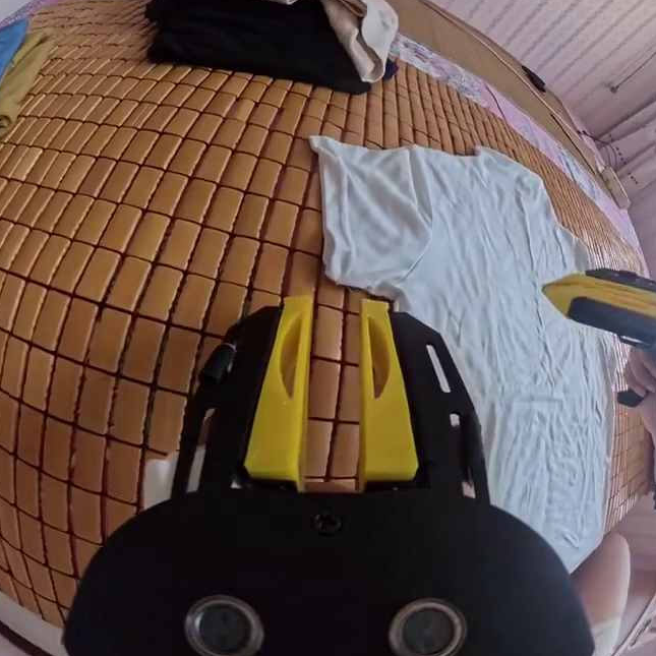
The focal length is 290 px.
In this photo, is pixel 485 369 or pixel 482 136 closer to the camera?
pixel 485 369

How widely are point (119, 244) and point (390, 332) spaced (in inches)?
7.62

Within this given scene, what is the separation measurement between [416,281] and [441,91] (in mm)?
441

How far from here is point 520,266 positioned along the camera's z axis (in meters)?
0.321

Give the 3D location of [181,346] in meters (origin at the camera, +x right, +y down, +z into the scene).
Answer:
(-0.093, 0.013, 0.171)

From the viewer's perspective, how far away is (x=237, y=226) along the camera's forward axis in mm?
204

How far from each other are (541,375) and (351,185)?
30.5 centimetres

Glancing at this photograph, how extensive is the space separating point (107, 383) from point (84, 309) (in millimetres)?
52

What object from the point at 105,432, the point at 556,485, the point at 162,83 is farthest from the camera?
the point at 556,485

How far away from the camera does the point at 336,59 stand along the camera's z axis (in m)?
0.253

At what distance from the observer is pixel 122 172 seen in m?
0.177

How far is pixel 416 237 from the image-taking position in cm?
25.3

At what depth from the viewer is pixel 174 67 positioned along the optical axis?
21.1cm

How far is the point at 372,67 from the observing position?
0.259m

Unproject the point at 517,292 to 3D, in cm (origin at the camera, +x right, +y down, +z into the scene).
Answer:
(23.1, -3.9, 30.4)

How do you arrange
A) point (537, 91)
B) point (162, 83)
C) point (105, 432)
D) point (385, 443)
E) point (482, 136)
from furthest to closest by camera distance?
point (537, 91)
point (482, 136)
point (162, 83)
point (105, 432)
point (385, 443)

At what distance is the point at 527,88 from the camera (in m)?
0.685

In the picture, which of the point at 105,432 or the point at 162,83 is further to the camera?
the point at 162,83

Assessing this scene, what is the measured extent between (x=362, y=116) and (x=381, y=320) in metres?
0.301

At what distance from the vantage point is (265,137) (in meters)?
0.228

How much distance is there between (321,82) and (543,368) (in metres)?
0.440

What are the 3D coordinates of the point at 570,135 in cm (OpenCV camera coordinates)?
(96.2, -73.3, 71.1)

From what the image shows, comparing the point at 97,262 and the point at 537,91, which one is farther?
the point at 537,91
